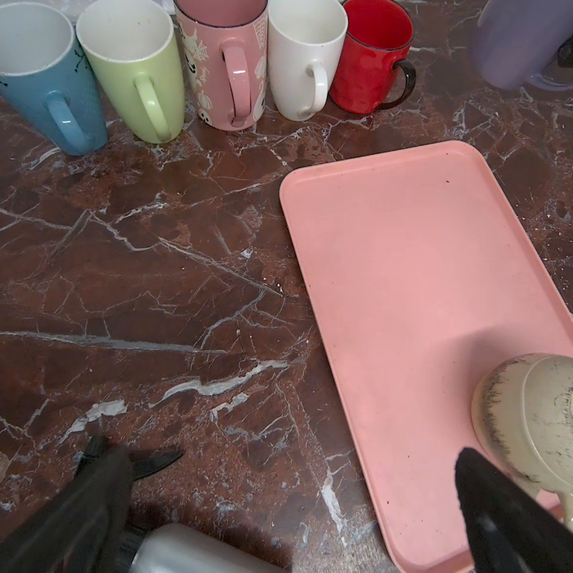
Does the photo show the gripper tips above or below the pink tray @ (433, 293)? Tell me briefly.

The gripper tips appear below the pink tray @ (433, 293) in the photo.

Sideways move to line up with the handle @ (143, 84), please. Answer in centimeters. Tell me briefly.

Approximately 13.0cm to the left.

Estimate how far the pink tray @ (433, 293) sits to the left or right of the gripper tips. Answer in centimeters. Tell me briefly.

Roughly 15.3cm to the right.

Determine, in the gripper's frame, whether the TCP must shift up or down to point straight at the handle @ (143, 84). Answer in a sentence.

Shift up.

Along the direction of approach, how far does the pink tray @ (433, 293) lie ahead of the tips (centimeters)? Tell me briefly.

24.5cm ahead.

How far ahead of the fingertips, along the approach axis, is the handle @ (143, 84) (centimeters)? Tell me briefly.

Estimated 26.6cm.

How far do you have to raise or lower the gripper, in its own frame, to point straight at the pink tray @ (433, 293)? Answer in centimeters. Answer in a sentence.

Shift 7.6cm down.

